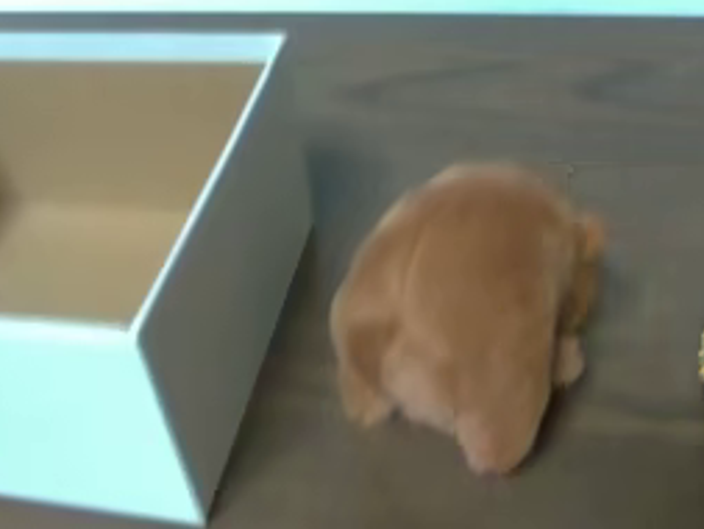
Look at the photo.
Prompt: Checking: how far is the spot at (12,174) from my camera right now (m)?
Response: 0.482 meters

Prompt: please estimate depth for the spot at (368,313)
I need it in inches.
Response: 12.8 inches

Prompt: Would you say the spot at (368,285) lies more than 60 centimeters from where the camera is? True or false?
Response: false

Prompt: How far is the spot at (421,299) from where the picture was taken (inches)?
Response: 12.4 inches

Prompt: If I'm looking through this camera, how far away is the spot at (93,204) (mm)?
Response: 484 millimeters

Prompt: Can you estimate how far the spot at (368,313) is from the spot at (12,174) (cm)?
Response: 25.3 centimeters

